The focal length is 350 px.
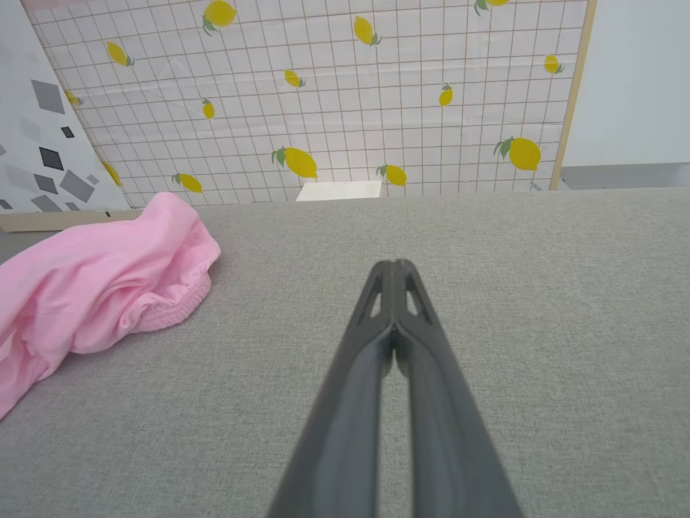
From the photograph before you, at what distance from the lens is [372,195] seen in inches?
34.87

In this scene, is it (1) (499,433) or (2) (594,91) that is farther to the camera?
(2) (594,91)

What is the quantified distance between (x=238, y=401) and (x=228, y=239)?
8.26 inches

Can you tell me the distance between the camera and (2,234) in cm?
132.5

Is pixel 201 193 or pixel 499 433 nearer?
pixel 499 433

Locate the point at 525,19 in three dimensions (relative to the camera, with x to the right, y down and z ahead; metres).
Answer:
(0.371, -0.495, 0.657)

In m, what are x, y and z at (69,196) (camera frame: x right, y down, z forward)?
(-0.867, -0.200, 1.157)

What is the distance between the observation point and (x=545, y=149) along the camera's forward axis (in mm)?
811

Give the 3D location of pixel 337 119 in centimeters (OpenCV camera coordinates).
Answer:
(-1.7, -34.8, 85.6)

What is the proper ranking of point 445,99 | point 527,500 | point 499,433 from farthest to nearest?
point 445,99
point 499,433
point 527,500

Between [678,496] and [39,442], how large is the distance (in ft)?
1.266

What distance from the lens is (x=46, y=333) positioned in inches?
10.42

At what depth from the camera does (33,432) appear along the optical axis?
0.255 m

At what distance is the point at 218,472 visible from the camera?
0.692 ft

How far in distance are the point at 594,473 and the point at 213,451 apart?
21.7 cm

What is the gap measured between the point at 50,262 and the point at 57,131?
99.8cm

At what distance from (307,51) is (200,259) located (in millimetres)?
637

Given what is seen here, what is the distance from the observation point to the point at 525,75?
2.357 ft

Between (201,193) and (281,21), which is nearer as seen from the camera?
(281,21)

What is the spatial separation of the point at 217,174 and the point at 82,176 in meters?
0.434

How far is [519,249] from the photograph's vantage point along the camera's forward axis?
1.032 feet

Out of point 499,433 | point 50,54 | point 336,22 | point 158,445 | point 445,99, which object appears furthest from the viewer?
point 50,54

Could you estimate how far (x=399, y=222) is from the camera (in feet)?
1.263
